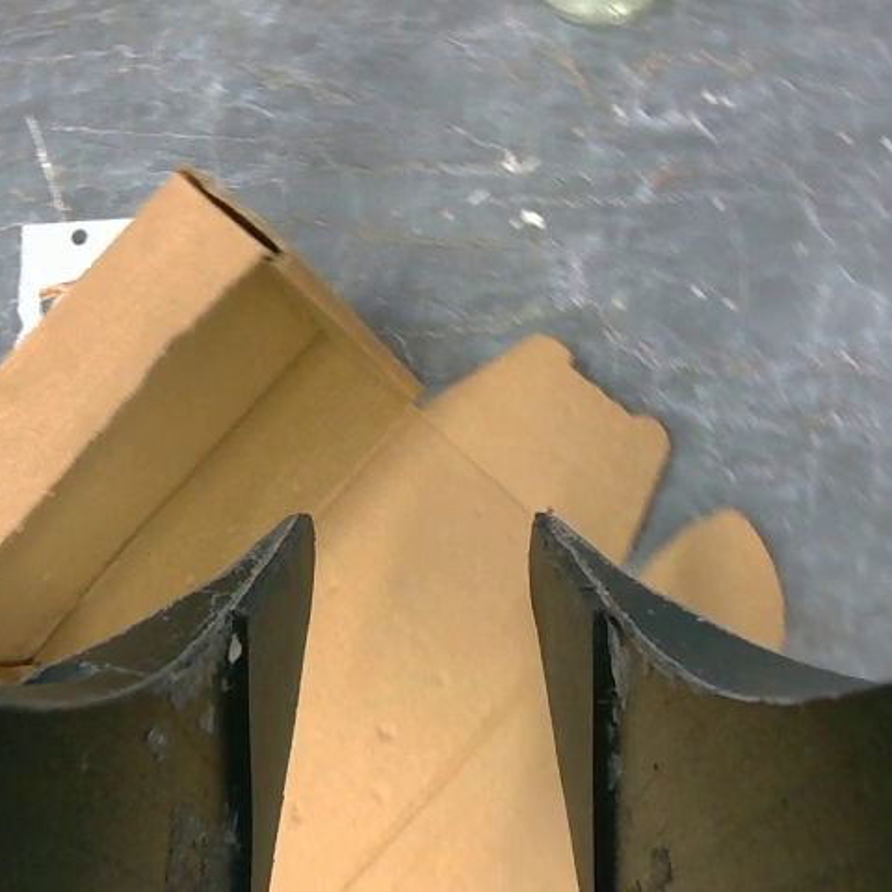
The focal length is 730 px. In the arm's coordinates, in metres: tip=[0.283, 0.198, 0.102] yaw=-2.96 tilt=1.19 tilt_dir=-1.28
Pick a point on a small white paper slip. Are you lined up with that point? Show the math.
Small white paper slip: at (58, 251)
Going straight down, the gripper lands at: (496, 581)
Gap right in the picture ~ -0.187 m
Gap up in the picture ~ 0.148 m
Picture right, in the arm's axes = (cos(yaw), sin(yaw)) = (cos(-2.96), sin(-2.96)) = (-0.984, -0.181)
Picture up, in the arm's axes = (-sin(yaw), cos(yaw)) = (0.181, -0.984)
Move = gap right * picture right + gap up * picture up = -0.187 * (-0.984, -0.181) + 0.148 * (0.181, -0.984) = (0.211, -0.112) m
Goal = tip + move = (0.283, 0.198) + (0.211, -0.112) = (0.494, 0.086) m
Length of the move = sqrt(0.211**2 + (-0.112)**2) = 0.239 m
Lined up (within 0.02 m)? 0.239 >= 0.02, so no
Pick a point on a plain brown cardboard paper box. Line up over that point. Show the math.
Plain brown cardboard paper box: at (430, 649)
Going straight down, the gripper lands at: (496, 581)
Gap right in the picture ~ -0.022 m
Gap up in the picture ~ -0.021 m
Picture right, in the arm's axes = (cos(yaw), sin(yaw)) = (cos(-2.96), sin(-2.96)) = (-0.984, -0.181)
Picture up, in the arm's axes = (-sin(yaw), cos(yaw)) = (0.181, -0.984)
Move = gap right * picture right + gap up * picture up = -0.022 * (-0.984, -0.181) + (-0.021) * (0.181, -0.984) = (0.018, 0.025) m
Goal = tip + move = (0.283, 0.198) + (0.018, 0.025) = (0.301, 0.223) m
Length of the move = sqrt(0.018**2 + 0.025**2) = 0.031 m
Lined up before moving (within 0.02 m)? 0.031 >= 0.02, so no
